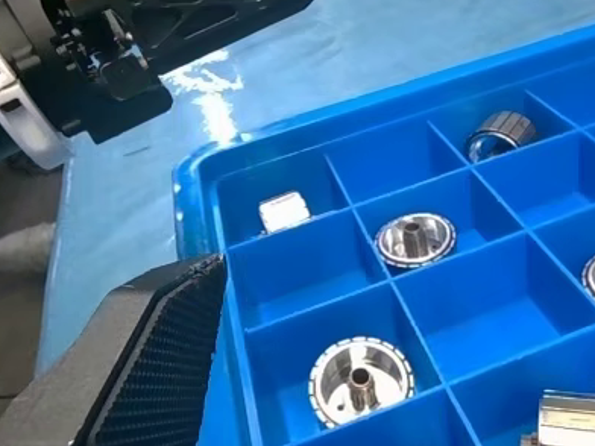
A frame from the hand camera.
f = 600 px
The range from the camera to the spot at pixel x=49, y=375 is 7.1 centimeters.
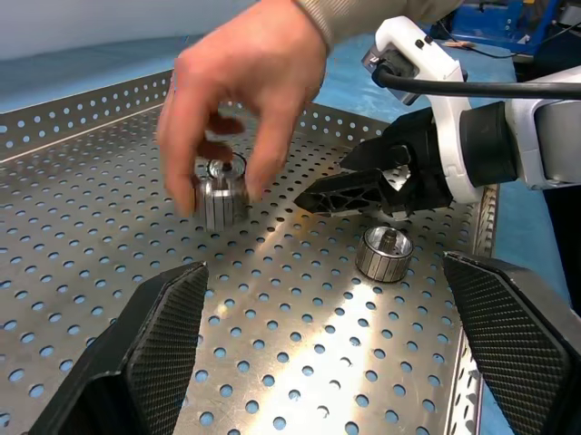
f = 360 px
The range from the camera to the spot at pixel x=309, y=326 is 20.1 centimeters.
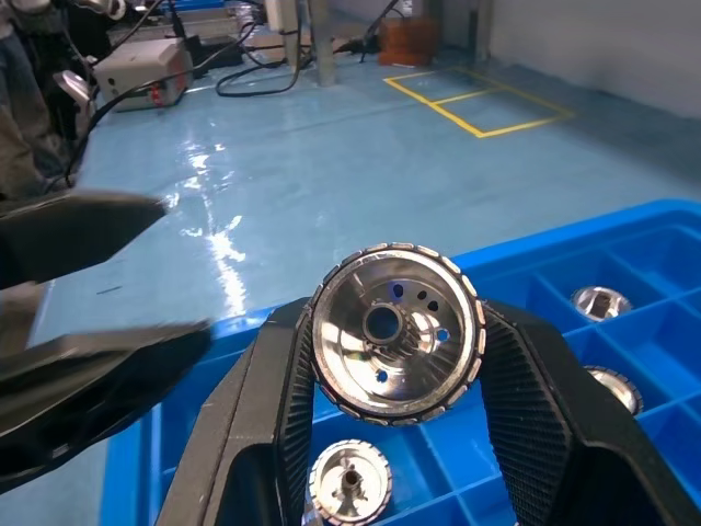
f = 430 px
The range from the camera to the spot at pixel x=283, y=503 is 6.5 centimeters.
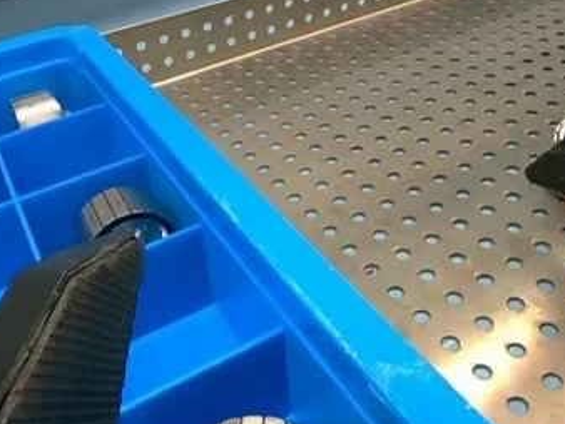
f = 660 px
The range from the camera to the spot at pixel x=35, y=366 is 6.9 centimeters.
